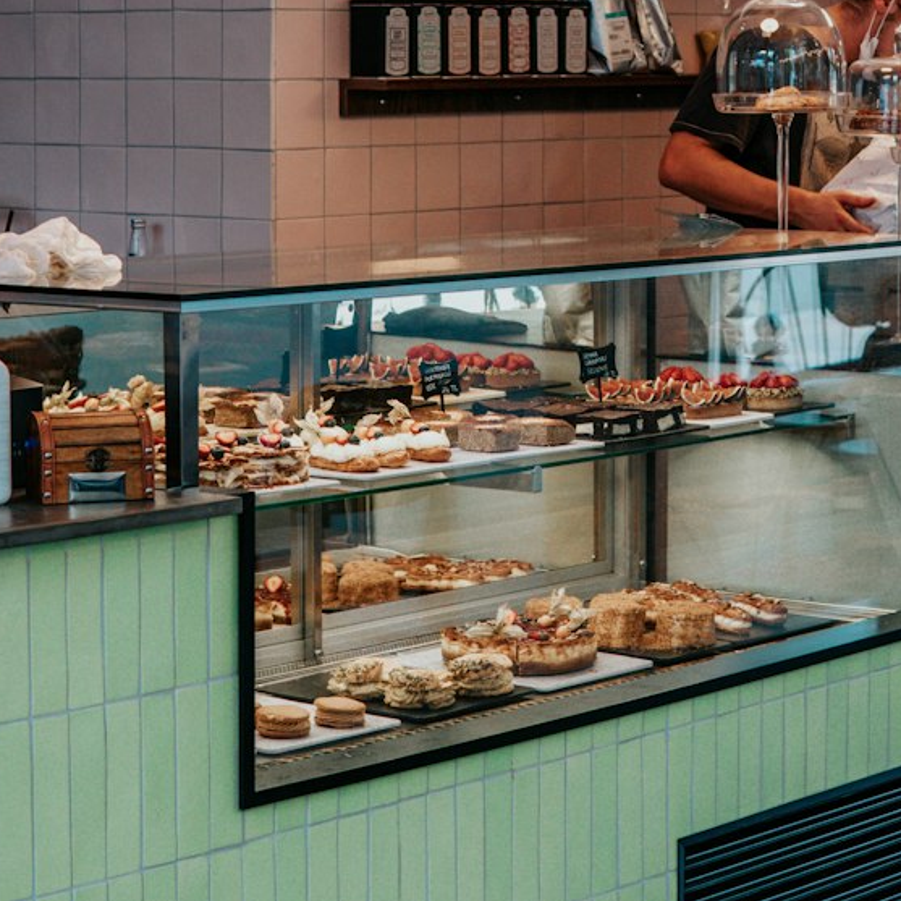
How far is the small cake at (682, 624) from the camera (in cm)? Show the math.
Opposite edges: (642, 633), (716, 633)
Physical span ≈ 11.4 cm
Span in pixels = 716 − 642 = 74 px
Focal length ≈ 2630 px
Distance from the camera = focal length × physical span / span in pixels = 2630 × 11.4 / 74 = 405.2 cm
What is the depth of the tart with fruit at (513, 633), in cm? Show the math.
Opposite edges: (445, 664), (594, 619)
Physical span ≈ 23.2 cm
Span in pixels = √((594 − 445)² + (664 − 619)²) = 156 px
Distance from the camera = focal length × physical span / span in pixels = 2630 × 23.2 / 156 = 391.1 cm
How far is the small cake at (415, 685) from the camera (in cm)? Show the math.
Opposite edges: (382, 687), (456, 687)
Physical span ≈ 10.4 cm
Span in pixels = 456 − 382 = 74 px
Distance from the camera = focal length × physical span / span in pixels = 2630 × 10.4 / 74 = 369.6 cm
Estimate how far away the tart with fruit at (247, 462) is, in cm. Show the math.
Opposite edges: (199, 463), (307, 456)
Physical span ≈ 14.2 cm
Span in pixels = √((307 − 199)² + (463 − 456)²) = 108 px
Distance from the camera = focal length × physical span / span in pixels = 2630 × 14.2 / 108 = 345.8 cm
